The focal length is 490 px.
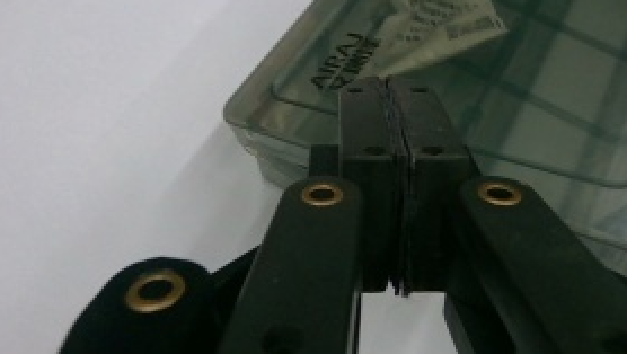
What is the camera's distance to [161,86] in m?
0.221

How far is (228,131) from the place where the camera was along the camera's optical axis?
212 mm

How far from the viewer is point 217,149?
8.21 inches

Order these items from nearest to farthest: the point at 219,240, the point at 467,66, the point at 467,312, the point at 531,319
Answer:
the point at 531,319 → the point at 467,312 → the point at 219,240 → the point at 467,66

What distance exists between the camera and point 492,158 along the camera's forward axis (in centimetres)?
20.3

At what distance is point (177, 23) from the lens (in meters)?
0.235

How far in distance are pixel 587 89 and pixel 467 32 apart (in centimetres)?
6.7

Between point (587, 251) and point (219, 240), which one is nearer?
point (587, 251)

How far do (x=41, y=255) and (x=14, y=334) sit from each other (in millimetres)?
28

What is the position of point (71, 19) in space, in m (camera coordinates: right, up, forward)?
(-0.115, 0.076, 0.237)

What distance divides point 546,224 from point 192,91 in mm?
180

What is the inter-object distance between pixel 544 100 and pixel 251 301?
198 mm

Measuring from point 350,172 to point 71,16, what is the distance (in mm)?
209

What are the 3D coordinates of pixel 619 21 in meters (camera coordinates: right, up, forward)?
(0.155, 0.079, 0.231)

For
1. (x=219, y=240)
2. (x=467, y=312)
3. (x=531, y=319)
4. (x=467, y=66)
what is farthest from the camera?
(x=467, y=66)

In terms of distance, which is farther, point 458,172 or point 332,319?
point 458,172

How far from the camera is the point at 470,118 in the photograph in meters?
0.210

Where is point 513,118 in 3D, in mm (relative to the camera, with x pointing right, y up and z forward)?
(89, 26, 211)

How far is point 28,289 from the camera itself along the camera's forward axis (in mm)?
187

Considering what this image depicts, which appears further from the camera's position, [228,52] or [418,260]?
[228,52]

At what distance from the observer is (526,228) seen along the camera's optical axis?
0.224ft

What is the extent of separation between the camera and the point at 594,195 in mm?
196
